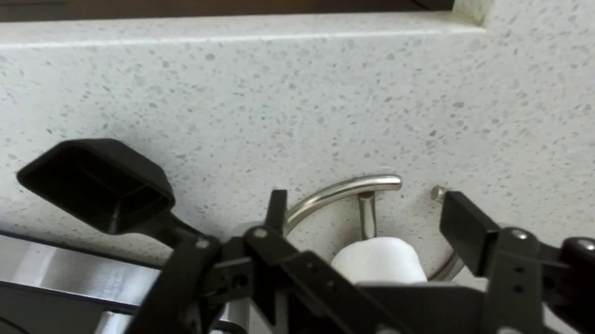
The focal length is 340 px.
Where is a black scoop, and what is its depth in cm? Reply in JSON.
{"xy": [101, 181], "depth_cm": 17.4}
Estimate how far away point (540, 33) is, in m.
0.150
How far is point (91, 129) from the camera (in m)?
0.161
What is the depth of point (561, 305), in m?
0.115
